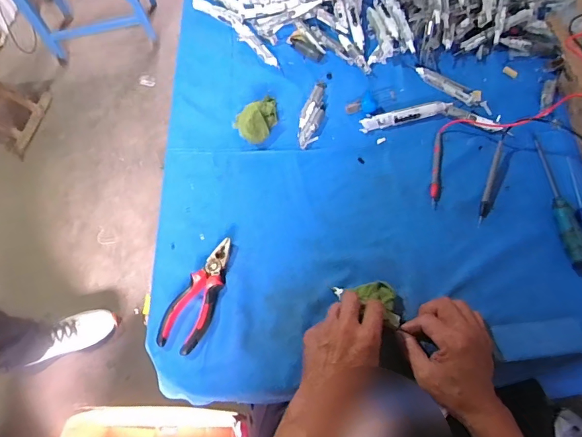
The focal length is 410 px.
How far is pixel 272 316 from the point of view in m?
0.539

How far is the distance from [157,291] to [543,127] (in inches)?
24.17

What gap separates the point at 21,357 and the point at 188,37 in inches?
32.85

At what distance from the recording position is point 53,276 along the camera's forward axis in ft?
4.171

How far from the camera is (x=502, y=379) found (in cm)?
54.1

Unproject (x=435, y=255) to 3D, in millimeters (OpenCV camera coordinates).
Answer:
(203, 51, 564)

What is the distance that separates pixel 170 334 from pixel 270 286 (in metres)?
0.138

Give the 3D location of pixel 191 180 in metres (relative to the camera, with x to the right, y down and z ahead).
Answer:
(-0.153, -0.059, 0.656)

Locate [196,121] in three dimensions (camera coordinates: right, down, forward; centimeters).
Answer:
(-15.9, -16.5, 71.9)

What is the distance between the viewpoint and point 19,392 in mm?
1139

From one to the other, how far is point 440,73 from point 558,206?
310mm

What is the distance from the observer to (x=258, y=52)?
0.784 m

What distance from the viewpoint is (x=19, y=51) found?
1.706m

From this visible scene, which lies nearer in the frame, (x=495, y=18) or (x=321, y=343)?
(x=321, y=343)

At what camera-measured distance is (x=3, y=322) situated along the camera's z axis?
0.985m

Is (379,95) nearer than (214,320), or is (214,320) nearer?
(214,320)

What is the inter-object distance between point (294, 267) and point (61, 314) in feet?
3.044

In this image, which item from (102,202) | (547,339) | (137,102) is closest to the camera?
(547,339)

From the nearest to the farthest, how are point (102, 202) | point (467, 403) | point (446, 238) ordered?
point (467, 403) < point (446, 238) < point (102, 202)

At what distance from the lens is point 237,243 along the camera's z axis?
23.54 inches

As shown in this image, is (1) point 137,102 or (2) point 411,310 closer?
(2) point 411,310

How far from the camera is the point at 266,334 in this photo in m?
0.530

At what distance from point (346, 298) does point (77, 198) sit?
1.210 m
